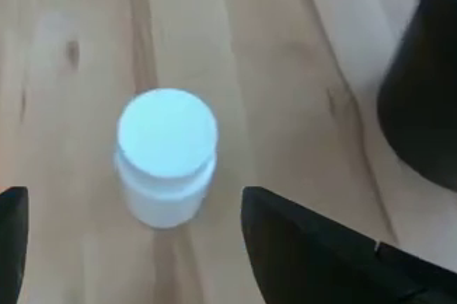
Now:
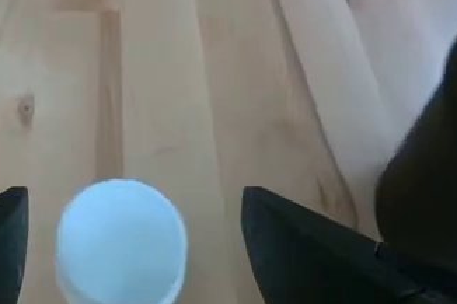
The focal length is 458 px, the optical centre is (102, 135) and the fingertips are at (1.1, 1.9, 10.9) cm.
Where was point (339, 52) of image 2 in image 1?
out of view
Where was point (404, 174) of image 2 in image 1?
[398, 84]
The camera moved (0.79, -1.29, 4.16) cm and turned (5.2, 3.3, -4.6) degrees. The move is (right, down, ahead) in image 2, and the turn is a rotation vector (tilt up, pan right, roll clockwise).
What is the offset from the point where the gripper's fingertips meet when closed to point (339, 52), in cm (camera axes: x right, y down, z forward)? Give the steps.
Match in image 1: out of view, so can't triangulate
Depth by eye ≈ 24.2 cm
Right of the camera ≈ 12.7 cm
Down from the camera ≈ -4.5 cm
From the fingertips = (right, down, depth) − fingertips = (12.7, -4.5, 24.2) − (1.1, 1.9, 10.9) = (11.6, -6.4, 13.3) cm
Would closing now pinch that exact spot? no
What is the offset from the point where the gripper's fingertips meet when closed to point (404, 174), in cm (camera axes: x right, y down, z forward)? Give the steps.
Match in image 1: (398, 84)
Lens distortion: small
With the camera's turn undone = (398, 84) rotated by (-5.2, -3.3, 4.6) degrees = (362, 149)
Shift in x = 362 − 404 = -42 px
Pixels from centre = 362 − 102 = 260 px
Depth = (focal length × move right − pixels from centre × move ahead) ÷ shift = (458 × 0.79 − 260 × 4.16) ÷ (-42) = (361.82 − 1081.6) ÷ (-42) = -719.78 ÷ (-42) = 17.1 cm
Right of the camera = (x − centre x) × depth ÷ focal length = (404 − 102) × 17.1 ÷ 458 = 11.3 cm
Down from the camera = (y − centre y) × depth ÷ focal length = (174 − 135) × 17.1 ÷ 458 = 1.5 cm
From the fingertips = (right, down, depth) − fingertips = (11.3, 1.5, 17.1) − (1.1, 1.9, 10.9) = (10.2, -0.4, 6.2) cm
Would closing now pinch that exact spot? no
